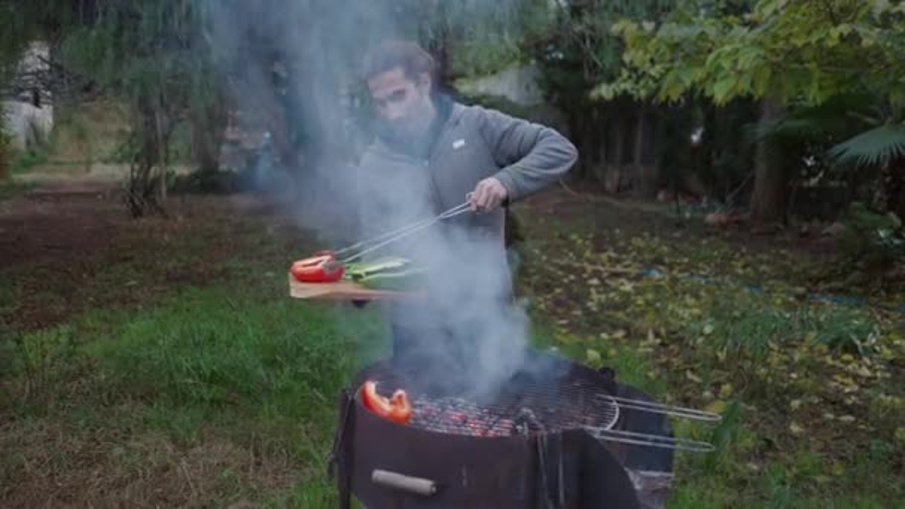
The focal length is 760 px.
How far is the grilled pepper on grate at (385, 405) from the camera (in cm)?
213.5
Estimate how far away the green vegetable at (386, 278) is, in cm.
242.8
